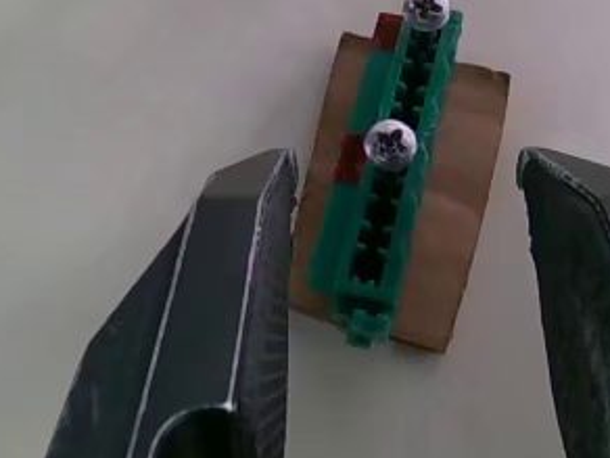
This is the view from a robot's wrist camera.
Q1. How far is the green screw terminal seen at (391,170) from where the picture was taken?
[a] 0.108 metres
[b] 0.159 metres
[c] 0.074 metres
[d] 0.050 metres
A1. a

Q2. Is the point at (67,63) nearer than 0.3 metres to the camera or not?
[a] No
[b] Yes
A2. b

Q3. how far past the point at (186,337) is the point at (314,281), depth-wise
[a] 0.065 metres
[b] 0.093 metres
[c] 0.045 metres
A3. c

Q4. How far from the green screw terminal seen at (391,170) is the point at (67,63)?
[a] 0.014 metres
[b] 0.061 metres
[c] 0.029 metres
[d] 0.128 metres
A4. b

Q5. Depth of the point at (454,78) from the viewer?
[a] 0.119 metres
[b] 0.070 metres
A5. a

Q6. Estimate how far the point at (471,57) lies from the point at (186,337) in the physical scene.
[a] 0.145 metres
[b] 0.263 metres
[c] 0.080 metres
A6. c

